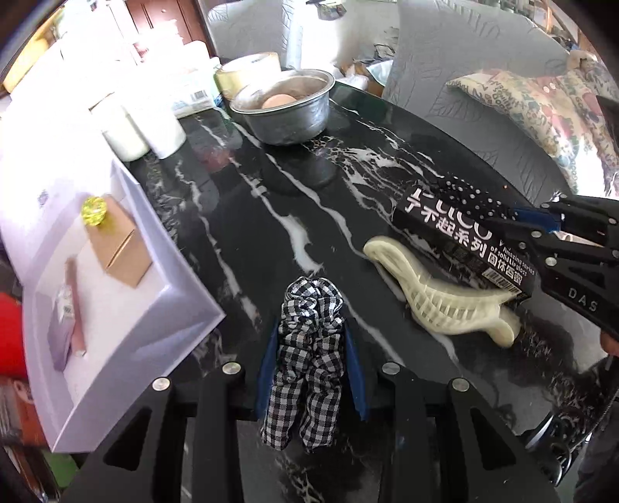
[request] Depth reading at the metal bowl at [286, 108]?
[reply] 15.4 cm
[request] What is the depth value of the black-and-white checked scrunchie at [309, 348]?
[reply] 10.2 cm
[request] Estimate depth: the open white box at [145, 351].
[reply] 10.4 cm
